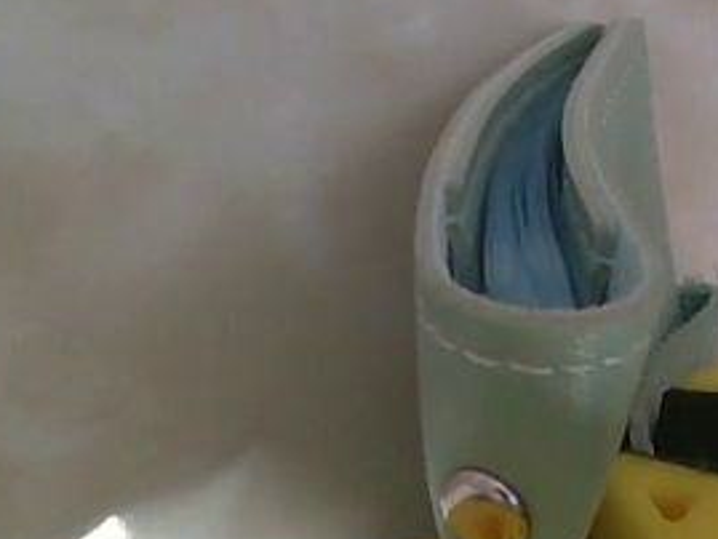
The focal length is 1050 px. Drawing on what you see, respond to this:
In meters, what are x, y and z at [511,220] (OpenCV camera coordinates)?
(0.015, -0.005, 0.101)

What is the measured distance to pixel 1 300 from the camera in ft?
0.323

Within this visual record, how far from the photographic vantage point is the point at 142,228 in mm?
104

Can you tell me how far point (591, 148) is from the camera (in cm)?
10.5

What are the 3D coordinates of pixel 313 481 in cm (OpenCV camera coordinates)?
(-0.5, 2.4, 12.1)

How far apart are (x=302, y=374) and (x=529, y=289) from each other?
32 millimetres

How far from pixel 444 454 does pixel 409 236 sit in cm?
4.8

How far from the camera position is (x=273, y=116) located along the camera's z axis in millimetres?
109

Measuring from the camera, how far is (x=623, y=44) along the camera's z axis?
12.7 cm

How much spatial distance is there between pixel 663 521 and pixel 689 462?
0.026 meters

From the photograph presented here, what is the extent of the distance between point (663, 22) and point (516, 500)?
0.281ft

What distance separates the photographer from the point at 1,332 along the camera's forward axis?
0.099 meters

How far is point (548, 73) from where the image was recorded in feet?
0.388

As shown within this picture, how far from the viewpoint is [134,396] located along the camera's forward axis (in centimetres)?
10.7

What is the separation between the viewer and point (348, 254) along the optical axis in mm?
118

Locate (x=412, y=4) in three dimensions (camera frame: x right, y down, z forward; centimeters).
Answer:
(0.6, -2.9, 11.6)
